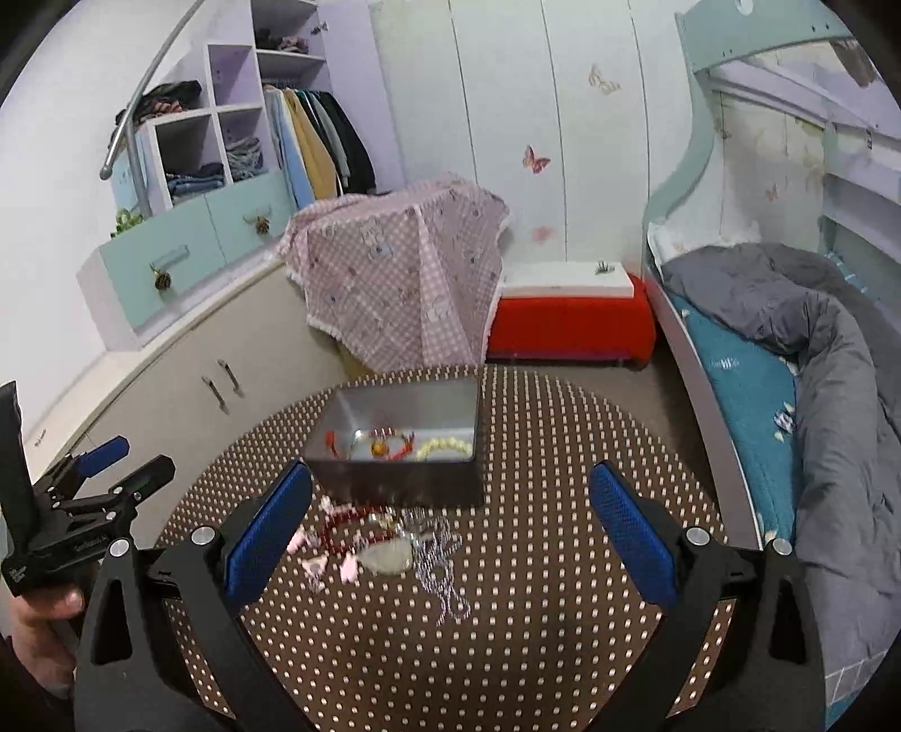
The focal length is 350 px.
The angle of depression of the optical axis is 36°.
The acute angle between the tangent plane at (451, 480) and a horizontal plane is 89°.
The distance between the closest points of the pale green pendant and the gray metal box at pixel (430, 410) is 3.2 centimeters.
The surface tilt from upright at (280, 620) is 90°.
